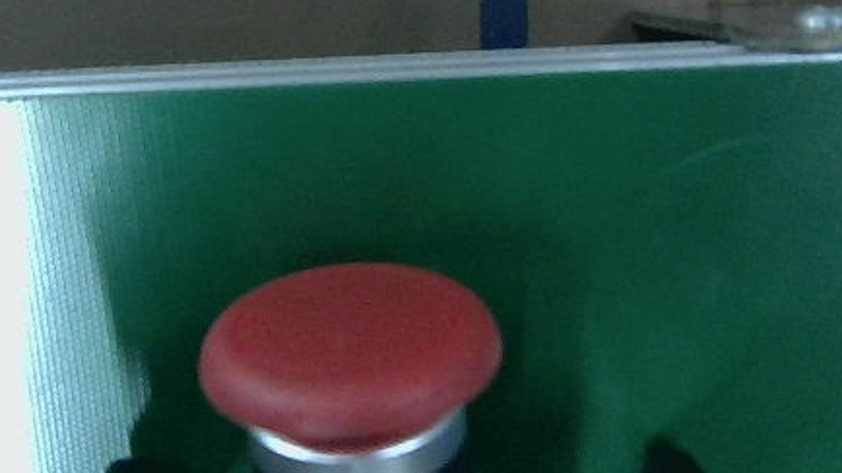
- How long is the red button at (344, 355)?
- I'd put the red button at (344, 355) at 41 millimetres.
